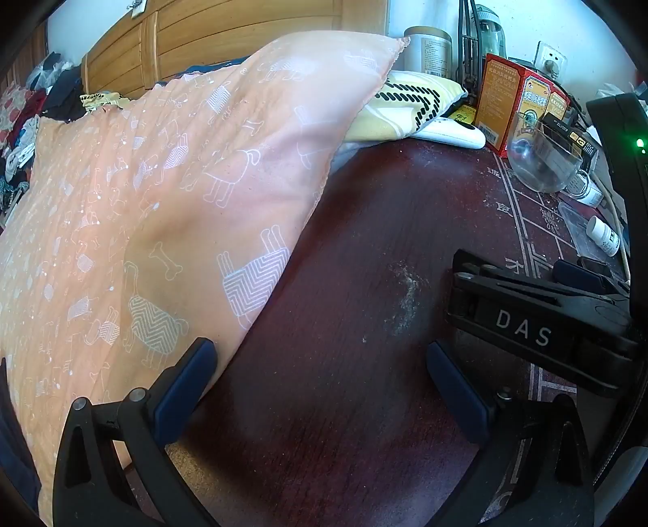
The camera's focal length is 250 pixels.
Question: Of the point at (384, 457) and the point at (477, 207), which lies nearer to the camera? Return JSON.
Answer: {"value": "point at (384, 457)"}

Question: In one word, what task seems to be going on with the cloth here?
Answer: Folding

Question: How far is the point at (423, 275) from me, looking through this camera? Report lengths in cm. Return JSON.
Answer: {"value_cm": 14.1}

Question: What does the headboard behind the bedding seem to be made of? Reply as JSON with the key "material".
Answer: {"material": "wood"}

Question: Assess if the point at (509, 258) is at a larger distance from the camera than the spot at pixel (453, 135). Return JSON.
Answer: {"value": false}

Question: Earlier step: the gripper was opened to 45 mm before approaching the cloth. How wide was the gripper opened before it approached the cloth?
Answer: 45 mm

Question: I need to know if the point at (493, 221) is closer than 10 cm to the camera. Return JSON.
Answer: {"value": false}

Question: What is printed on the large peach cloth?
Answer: It has pale outlined animal figures, some filled with zigzag stripes, along with small shapes such as bones.

